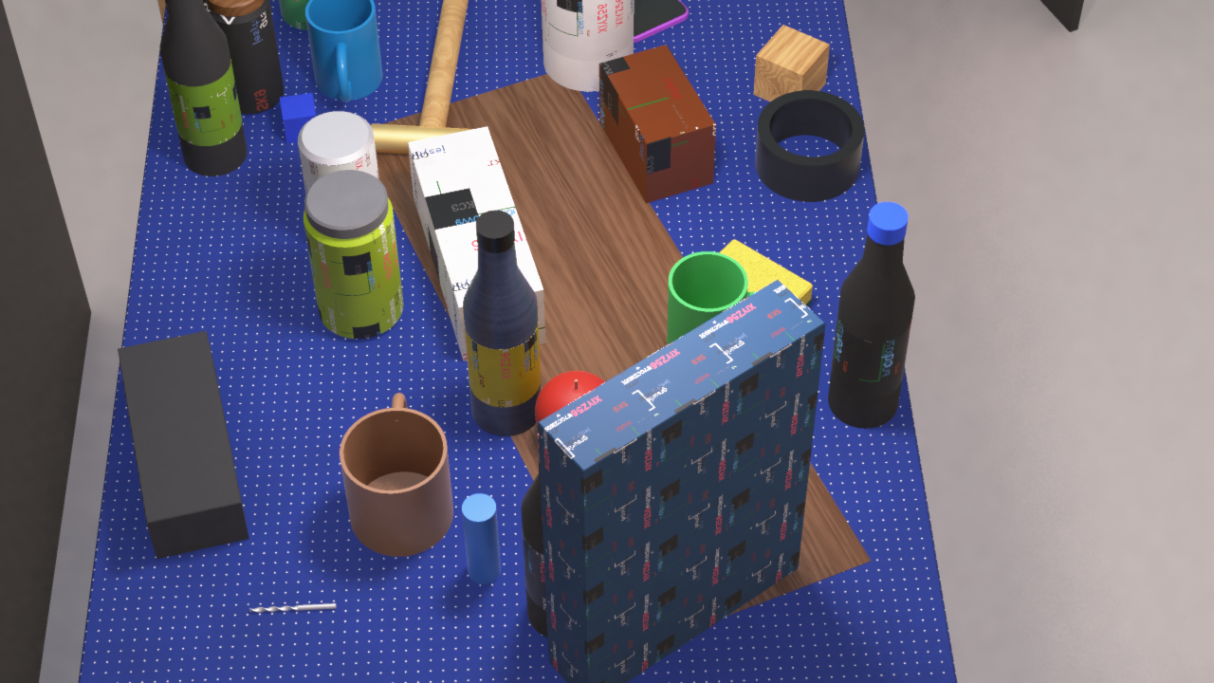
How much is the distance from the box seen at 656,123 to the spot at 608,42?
0.14 meters
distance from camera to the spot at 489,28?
2.17 meters
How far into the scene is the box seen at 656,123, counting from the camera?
1.97 meters
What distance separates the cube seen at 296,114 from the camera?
2.05 meters
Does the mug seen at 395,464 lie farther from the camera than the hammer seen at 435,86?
No
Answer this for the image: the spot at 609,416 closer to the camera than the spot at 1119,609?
Yes
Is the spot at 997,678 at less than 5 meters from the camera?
Yes
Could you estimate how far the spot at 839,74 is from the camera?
2.13 meters
